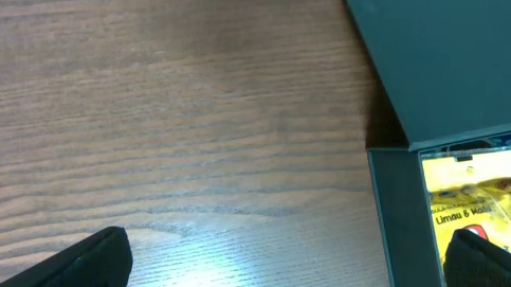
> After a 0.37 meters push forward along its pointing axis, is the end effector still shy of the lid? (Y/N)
N
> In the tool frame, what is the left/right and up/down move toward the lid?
Right: 0.155 meters; up: 0.014 meters
